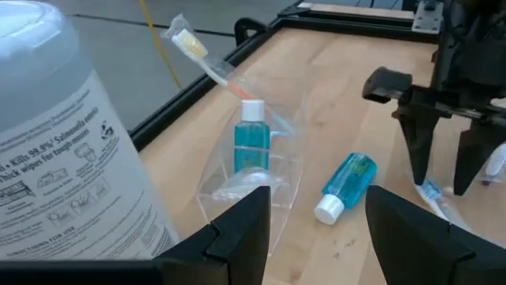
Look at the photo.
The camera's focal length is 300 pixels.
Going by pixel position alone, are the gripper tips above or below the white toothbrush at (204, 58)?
below
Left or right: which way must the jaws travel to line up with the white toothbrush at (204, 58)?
left
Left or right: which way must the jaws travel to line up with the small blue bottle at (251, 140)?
left
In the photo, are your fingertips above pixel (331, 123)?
no
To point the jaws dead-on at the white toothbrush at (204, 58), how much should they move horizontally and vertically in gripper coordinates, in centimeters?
left 9.1 cm / up 3.3 cm
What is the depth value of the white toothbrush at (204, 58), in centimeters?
28.6 cm
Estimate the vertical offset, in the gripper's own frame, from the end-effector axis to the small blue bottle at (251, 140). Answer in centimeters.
down 4.4 cm
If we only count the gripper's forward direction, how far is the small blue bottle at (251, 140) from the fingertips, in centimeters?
18.5 cm
